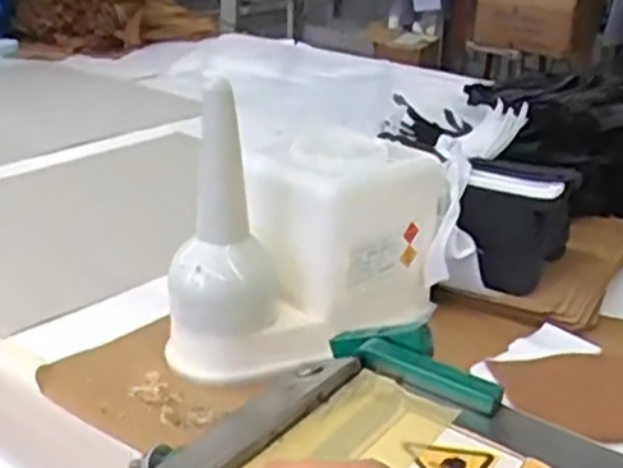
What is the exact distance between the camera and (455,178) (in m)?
0.766

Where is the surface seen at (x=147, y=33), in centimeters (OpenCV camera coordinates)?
(-43.1, -52.5, 214.7)

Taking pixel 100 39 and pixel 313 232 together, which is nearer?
pixel 313 232

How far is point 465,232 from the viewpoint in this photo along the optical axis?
2.457 ft

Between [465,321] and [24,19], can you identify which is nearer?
[465,321]

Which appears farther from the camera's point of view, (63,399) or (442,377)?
(63,399)

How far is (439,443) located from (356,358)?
7.4cm

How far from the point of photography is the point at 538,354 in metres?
0.718

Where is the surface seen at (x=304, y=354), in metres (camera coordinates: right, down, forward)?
(-0.006, 0.095, 0.648)

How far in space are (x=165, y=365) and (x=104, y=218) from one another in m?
0.249

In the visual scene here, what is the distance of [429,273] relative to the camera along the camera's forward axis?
0.765m

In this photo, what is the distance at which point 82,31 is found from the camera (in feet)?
6.083

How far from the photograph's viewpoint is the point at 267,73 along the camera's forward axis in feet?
6.186

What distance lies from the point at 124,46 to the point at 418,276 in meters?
1.364

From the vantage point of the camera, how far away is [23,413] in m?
0.679

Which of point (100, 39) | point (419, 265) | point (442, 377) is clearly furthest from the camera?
point (100, 39)

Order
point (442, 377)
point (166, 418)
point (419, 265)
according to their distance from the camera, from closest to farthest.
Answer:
point (442, 377)
point (166, 418)
point (419, 265)

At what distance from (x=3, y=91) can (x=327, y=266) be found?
46.59 inches

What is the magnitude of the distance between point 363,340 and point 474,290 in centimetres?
31.5

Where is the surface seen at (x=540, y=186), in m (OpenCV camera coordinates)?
(0.206, -0.043, 0.742)

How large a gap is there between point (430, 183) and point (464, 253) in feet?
0.232

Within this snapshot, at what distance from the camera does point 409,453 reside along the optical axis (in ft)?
1.290

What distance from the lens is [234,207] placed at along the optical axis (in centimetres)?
63.8
